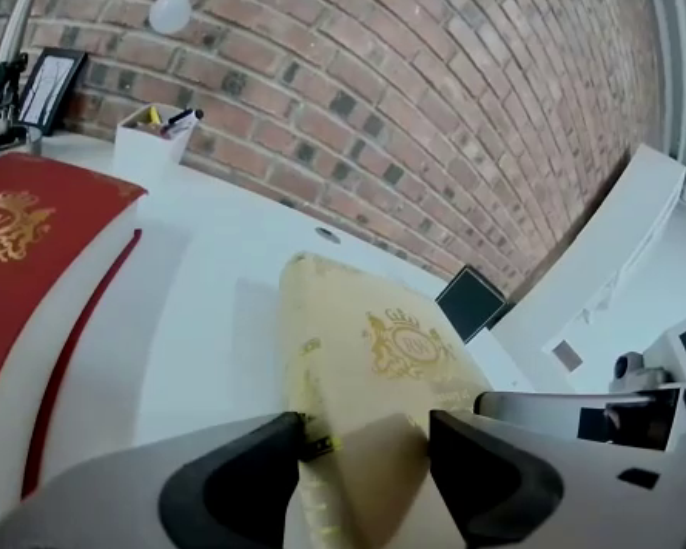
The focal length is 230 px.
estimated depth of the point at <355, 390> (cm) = 9.6
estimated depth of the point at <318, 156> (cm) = 45.0
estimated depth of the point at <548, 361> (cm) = 75.3
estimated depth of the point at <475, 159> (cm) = 53.0
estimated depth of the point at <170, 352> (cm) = 13.1
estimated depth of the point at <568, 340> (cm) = 91.1
